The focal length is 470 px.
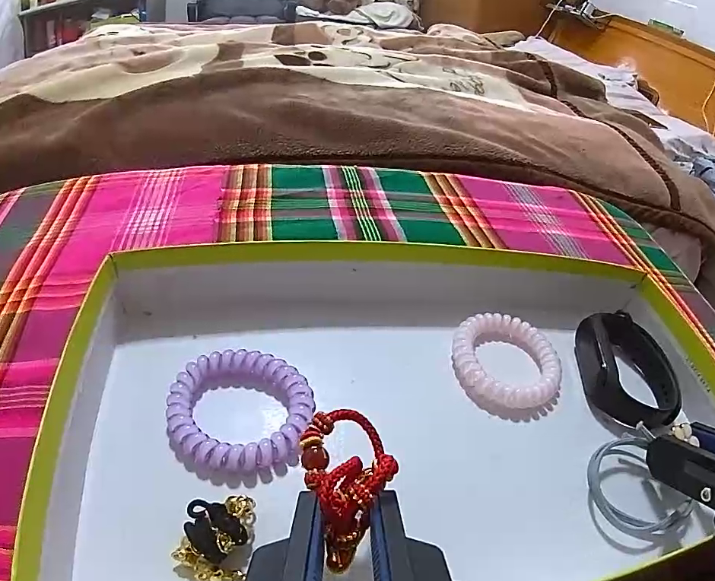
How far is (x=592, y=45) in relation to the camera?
5.535 ft

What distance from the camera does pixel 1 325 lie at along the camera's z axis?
18.2 cm

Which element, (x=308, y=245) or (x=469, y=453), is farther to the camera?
(x=308, y=245)

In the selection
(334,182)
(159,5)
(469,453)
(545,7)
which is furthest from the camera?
(159,5)

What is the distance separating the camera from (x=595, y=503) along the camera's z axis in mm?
147

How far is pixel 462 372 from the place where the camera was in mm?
186

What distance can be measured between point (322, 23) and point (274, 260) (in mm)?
1348

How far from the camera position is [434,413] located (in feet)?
0.568

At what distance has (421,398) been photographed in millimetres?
178

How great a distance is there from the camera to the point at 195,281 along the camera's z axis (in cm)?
19.3

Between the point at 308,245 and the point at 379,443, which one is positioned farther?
the point at 308,245

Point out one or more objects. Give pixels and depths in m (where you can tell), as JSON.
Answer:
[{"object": "brown blanket", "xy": [279, 103], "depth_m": 0.654}, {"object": "red knotted cord charm", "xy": [345, 468]}, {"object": "black wristband", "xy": [621, 379]}, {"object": "purple coil band", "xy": [238, 414]}, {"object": "pink coil band", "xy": [506, 376]}]

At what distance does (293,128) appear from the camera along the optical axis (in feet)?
2.044

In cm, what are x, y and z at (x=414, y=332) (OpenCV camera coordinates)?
(2.6, 1.9, 20.7)

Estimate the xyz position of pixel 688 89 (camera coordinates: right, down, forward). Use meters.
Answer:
(1.131, -0.774, 1.226)

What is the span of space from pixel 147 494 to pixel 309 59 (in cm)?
95.4

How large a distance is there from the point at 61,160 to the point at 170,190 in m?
0.359

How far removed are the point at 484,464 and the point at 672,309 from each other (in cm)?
14.9
